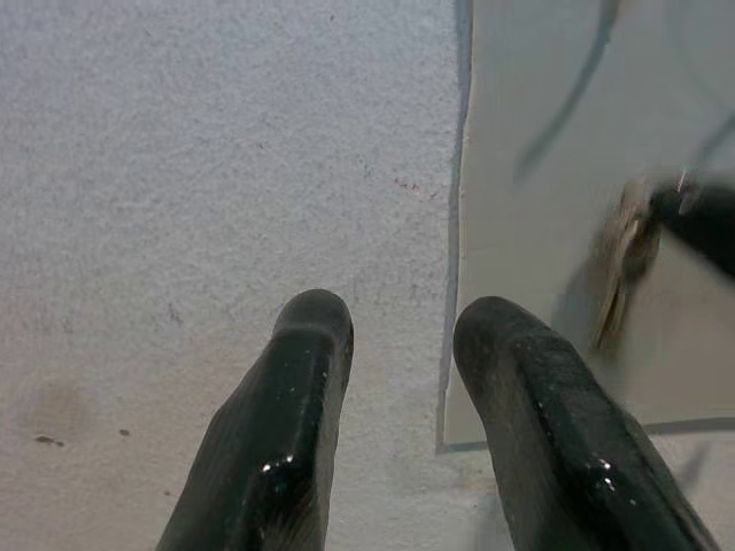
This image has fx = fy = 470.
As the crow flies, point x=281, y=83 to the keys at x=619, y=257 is 13 cm.
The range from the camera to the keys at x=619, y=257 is 17 cm.
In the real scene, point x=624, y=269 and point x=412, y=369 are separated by 9 cm, point to point.
